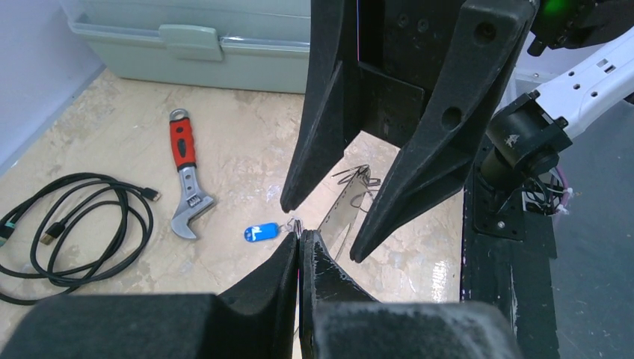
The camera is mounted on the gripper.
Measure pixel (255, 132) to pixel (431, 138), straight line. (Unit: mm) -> 452 mm
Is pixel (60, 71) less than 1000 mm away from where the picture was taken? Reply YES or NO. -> YES
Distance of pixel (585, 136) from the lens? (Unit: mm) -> 551 mm
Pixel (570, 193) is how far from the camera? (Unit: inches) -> 19.2 in
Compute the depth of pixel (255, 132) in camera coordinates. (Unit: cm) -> 55.2 cm
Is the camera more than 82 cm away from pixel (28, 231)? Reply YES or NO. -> NO
